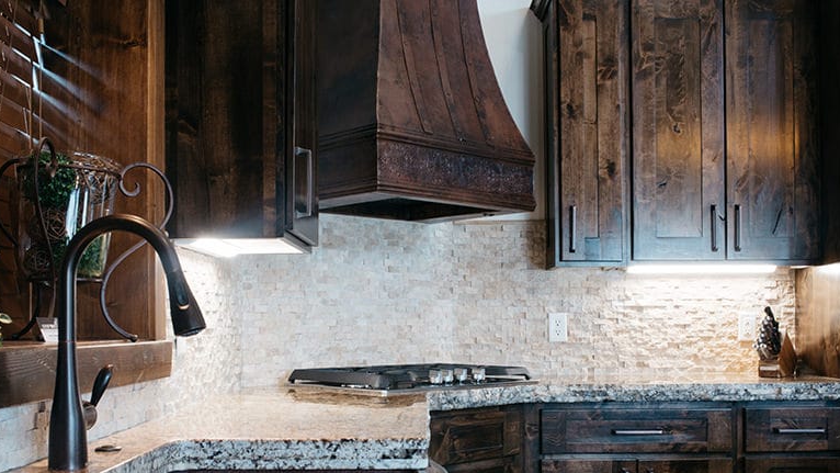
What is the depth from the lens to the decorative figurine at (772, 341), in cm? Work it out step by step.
Edge pixels: (766, 305), (778, 377)
Physical size parallel to the image plane ≈ 28.4 cm
Size in pixels = √((778 − 766)² + (377 − 305)²) = 73 px
Focal length ≈ 800 px
Depth = focal length × physical size ÷ size in pixels = 800 × 28.4 ÷ 73 = 311.2 cm
